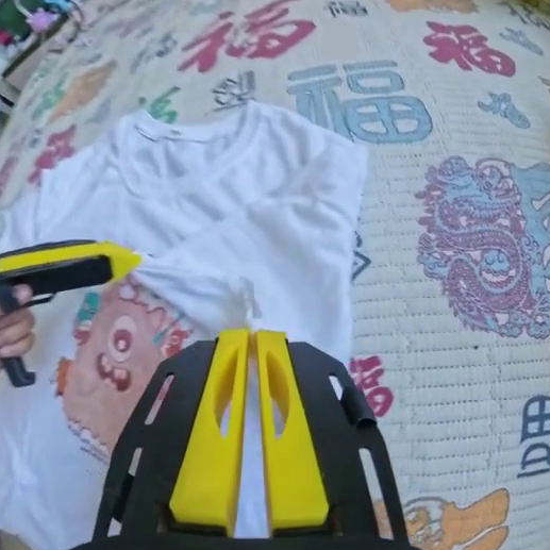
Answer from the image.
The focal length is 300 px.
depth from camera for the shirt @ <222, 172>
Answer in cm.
Around 29.9 cm
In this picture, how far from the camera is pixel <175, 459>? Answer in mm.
Around 60 mm
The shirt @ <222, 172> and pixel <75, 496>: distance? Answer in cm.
Around 41.2 cm
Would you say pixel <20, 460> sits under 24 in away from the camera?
Yep
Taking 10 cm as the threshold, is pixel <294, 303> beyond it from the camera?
Yep
